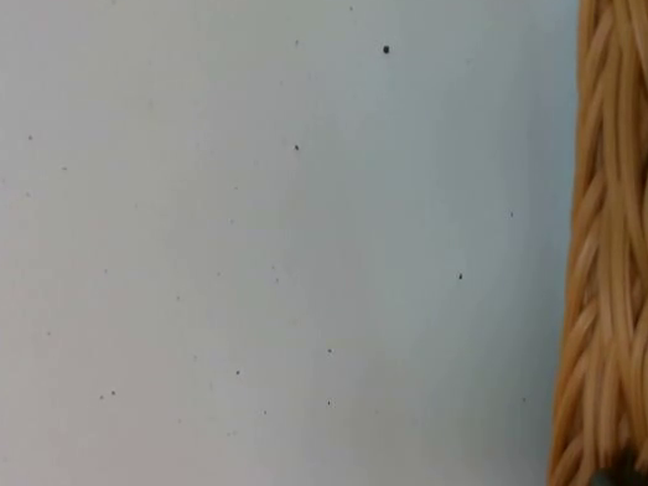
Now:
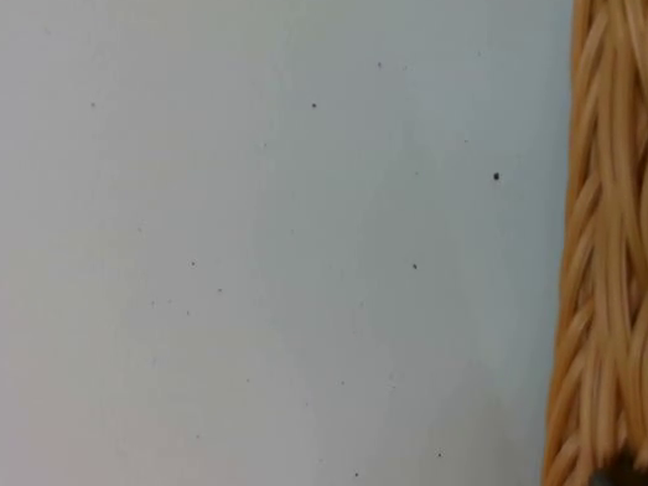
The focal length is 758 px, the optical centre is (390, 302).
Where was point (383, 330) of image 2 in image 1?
[262, 218]
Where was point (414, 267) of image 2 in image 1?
[296, 148]
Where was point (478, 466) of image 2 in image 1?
[371, 360]
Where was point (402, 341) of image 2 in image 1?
[284, 230]
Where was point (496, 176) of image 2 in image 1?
[385, 49]
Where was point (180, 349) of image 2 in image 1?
[21, 237]
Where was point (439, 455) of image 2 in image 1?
[328, 350]
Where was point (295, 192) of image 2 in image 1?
[152, 59]
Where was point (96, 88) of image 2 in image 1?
out of view
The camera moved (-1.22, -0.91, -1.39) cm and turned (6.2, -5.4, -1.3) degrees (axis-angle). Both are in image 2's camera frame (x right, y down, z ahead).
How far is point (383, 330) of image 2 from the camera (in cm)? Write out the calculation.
In image 1: (262, 218)
Lens distortion: small
Corrected for the turn = (262, 218) rotated by (-6.2, 5.4, 1.3) degrees = (336, 299)
Shift in x = 336 - 383 = -47 px
Pixels from centre = 336 - 390 = -54 px
Depth = (focal length * move right - pixels from centre * move ahead) / shift = (758 * (-1.22) - (-54) * (-1.39)) / (-47) = (-924.76 - 75.06) / (-47) = -999.82 / (-47) = 21.3 cm
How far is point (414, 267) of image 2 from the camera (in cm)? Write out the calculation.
In image 1: (296, 148)
Lens distortion: small
Corrected for the turn = (296, 148) rotated by (-6.2, 5.4, 1.3) degrees = (371, 231)
Shift in x = 371 - 414 = -43 px
Pixels from centre = 371 - 390 = -19 px
Depth = (focal length * move right - pixels from centre * move ahead) / shift = (758 * (-1.22) - (-19) * (-1.39)) / (-43) = (-924.76 - 26.41) / (-43) = -951.17 / (-43) = 22.1 cm
